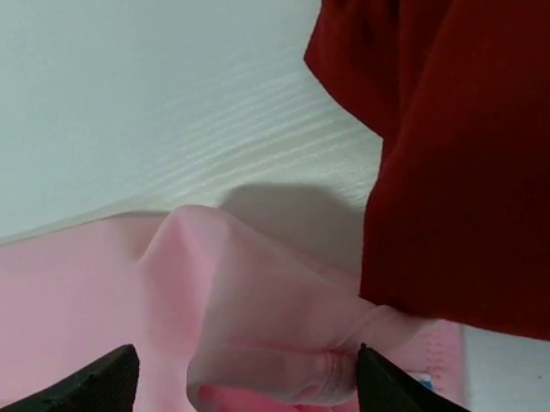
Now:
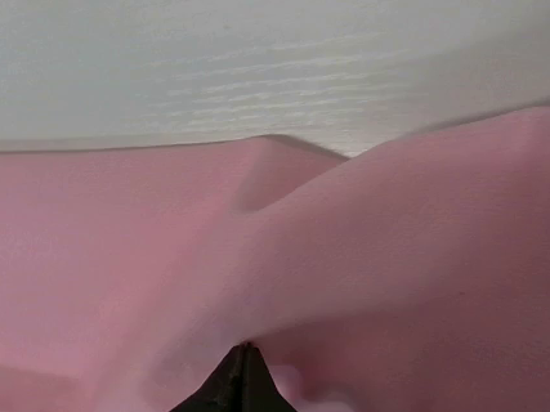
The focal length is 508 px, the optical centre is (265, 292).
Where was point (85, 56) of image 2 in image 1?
out of view
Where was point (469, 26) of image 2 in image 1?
out of view
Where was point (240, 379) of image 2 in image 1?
on the gripper
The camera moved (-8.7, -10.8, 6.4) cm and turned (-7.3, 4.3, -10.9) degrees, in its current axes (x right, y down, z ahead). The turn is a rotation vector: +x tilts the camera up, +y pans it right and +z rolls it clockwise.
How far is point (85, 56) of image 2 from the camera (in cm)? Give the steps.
Same point in image 1: out of view, so can't triangulate
Depth by eye ≈ 15.4 cm
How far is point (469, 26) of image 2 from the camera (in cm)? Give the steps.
Same point in image 1: out of view, so can't triangulate
Depth by eye ≈ 11.2 cm
